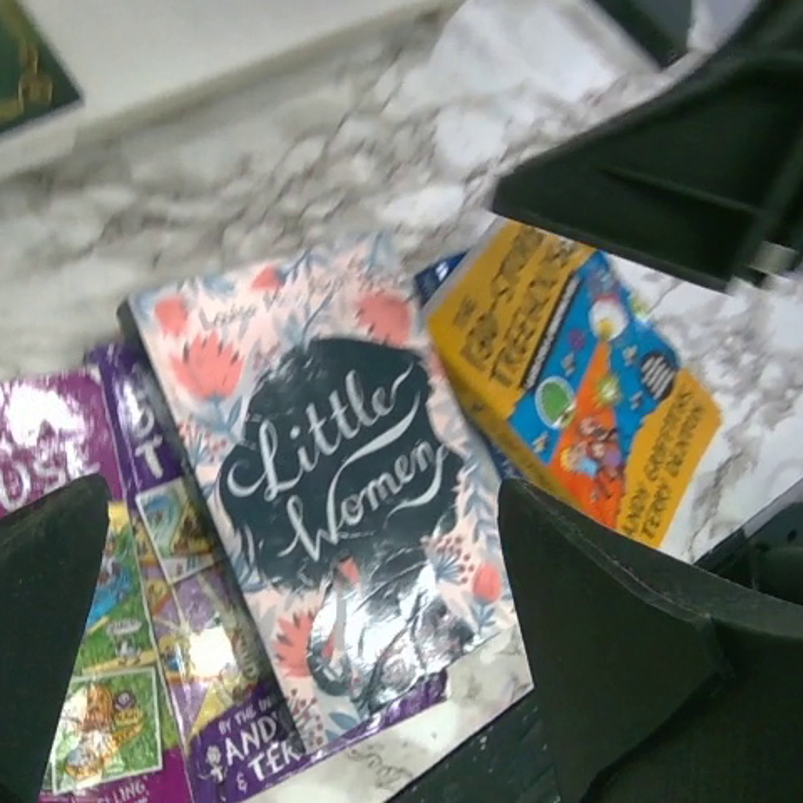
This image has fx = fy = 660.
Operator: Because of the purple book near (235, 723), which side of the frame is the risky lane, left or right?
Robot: left
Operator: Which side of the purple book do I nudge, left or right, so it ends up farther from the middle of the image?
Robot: right
